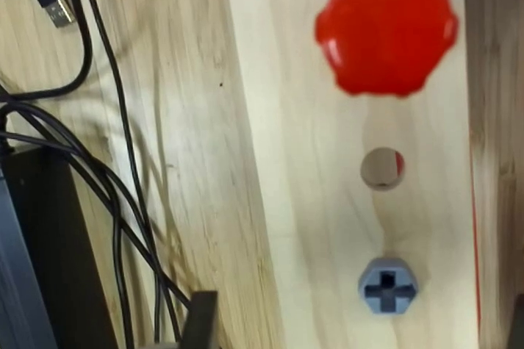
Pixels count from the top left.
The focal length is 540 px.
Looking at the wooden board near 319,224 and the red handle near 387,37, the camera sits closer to the red handle.
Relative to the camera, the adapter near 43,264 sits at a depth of 30 cm.
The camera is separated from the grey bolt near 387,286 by 18 cm.
